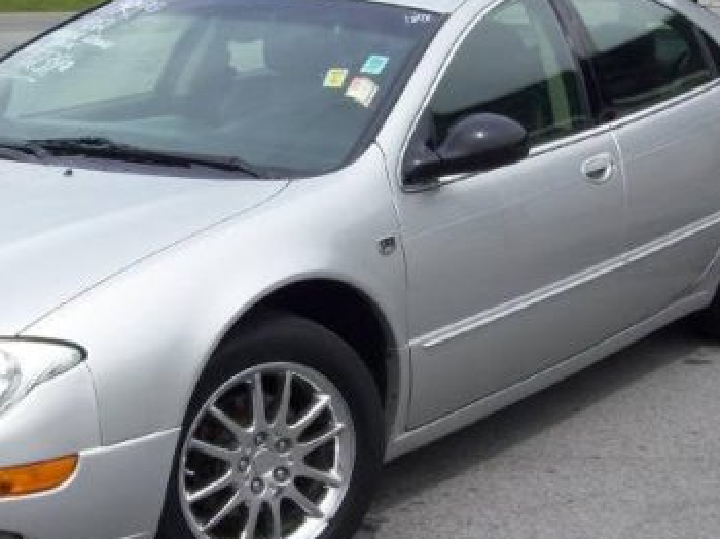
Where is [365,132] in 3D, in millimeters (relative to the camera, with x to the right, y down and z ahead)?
(15, -395, 4821)

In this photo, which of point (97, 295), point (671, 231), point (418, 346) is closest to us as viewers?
point (97, 295)

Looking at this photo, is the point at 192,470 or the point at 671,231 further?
the point at 671,231

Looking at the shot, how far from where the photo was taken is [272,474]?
171 inches

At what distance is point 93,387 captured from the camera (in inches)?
151

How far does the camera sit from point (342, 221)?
4527 mm

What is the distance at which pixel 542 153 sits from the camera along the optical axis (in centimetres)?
534

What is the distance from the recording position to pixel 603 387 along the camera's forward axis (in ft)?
20.7

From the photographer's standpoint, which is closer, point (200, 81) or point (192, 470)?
point (192, 470)

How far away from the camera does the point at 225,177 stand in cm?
465

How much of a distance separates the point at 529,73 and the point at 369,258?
1192 mm

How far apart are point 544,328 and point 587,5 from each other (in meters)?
1.29

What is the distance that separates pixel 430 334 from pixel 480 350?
269 mm

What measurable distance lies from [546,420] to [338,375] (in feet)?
5.40

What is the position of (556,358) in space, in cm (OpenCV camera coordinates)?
(64, 29, 549)

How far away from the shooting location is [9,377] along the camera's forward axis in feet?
12.4

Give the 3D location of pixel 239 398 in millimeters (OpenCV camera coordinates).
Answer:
(-308, 329, 4261)

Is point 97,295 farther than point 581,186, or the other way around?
point 581,186

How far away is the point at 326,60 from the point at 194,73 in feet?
1.56

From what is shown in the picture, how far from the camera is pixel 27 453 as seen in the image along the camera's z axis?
148 inches

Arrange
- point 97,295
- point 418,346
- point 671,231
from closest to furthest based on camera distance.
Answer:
point 97,295, point 418,346, point 671,231

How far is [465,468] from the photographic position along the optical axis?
539cm

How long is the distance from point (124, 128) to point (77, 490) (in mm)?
1543
